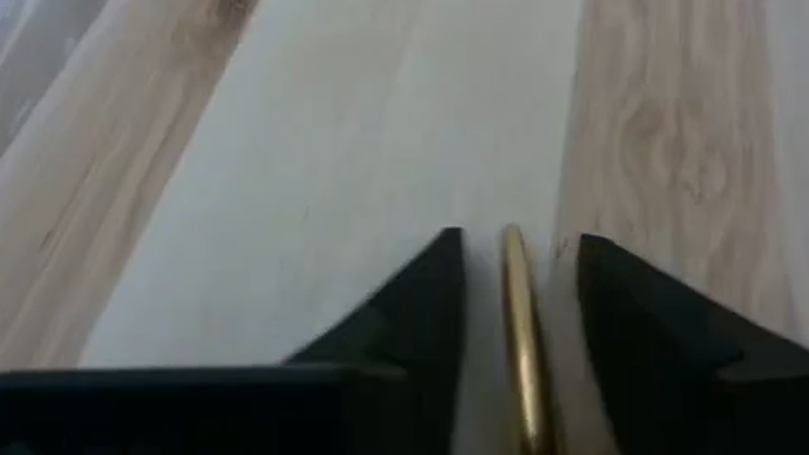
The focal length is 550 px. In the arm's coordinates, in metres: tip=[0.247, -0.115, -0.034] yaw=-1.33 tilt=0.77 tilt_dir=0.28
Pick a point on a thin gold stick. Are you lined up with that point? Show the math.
Thin gold stick: at (517, 343)
Going straight down, the gripper lands at: (522, 257)
Gap right in the image ≈ -0.002 m
Gap up in the image ≈ -0.018 m
Image right, in the arm's axes = (cos(yaw), sin(yaw)) = (cos(-1.33), sin(-1.33)) = (0.238, -0.971)
Image up, in the arm's axes = (-sin(yaw), cos(yaw)) = (0.971, 0.238)
Move = gap right × image right + gap up × image up = -0.002 × (0.238, -0.971) + (-0.018) × (0.971, 0.238) = (-0.018, -0.002) m
Goal = tip + move = (0.247, -0.115) + (-0.018, -0.002) = (0.229, -0.117) m
Length of the move = √((-0.018)² + (-0.002)²) = 0.018 m
Lined up (within 0.02 m)? 0.018 < 0.02, so yes
